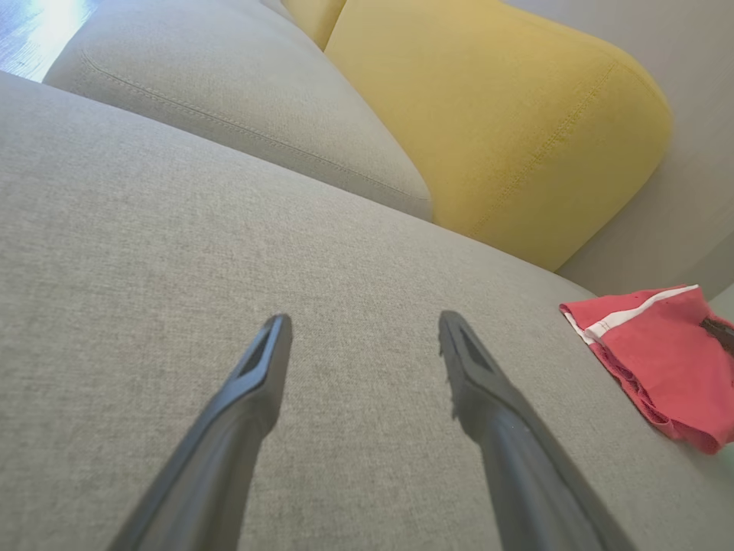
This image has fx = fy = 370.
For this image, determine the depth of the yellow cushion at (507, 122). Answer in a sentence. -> In this image, the depth of the yellow cushion at (507, 122) is roughly 63.1 cm.
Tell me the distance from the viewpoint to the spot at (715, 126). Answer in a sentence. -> The z-distance from the camera to the spot at (715, 126) is 65.3 cm.
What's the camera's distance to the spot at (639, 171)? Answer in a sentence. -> The depth of the spot at (639, 171) is 66.8 cm.
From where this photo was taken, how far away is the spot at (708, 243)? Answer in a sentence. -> The spot at (708, 243) lies at roughly 63.2 cm from the camera.
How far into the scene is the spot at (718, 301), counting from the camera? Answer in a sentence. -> The depth of the spot at (718, 301) is 78.8 cm.
